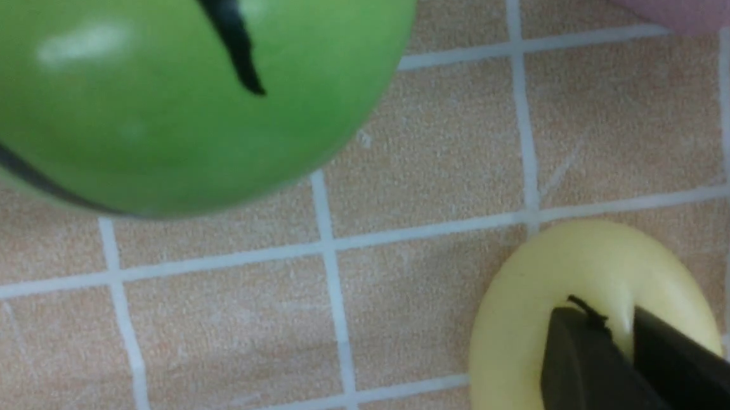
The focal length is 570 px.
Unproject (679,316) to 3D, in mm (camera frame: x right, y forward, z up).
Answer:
(62, 112, -22)

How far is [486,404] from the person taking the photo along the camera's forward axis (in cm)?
12.3

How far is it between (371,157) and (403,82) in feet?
0.058

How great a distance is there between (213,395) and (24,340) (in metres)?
0.043

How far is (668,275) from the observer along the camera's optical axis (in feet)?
0.376

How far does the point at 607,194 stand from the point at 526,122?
0.084 feet

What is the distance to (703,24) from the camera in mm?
118

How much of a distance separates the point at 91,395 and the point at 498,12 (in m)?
0.125

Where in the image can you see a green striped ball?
(155, 89)

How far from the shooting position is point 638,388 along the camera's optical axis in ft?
0.284

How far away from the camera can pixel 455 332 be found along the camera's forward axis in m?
0.133

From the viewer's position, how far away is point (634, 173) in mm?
130

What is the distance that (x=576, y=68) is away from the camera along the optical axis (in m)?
0.126

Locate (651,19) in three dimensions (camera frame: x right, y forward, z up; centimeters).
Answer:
(6.2, 12.4, 4.0)

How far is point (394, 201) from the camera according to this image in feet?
0.419
